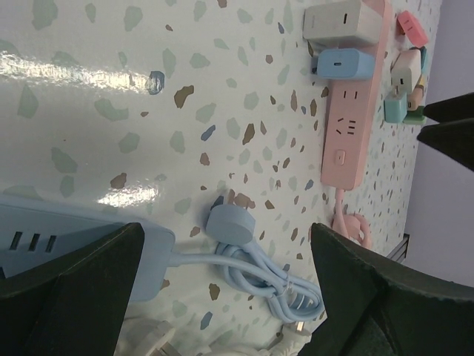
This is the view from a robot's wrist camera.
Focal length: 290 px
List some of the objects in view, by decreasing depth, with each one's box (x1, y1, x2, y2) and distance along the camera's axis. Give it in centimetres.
white power adapter: [391, 49, 421, 95]; 48.2 cm
blue power adapter: [384, 91, 407, 124]; 48.0 cm
pink plug: [398, 10, 429, 48]; 45.6 cm
pink power strip: [321, 0, 393, 191]; 31.9 cm
blue power adapter: [317, 48, 375, 80]; 27.2 cm
white power adapter: [303, 0, 382, 47]; 25.5 cm

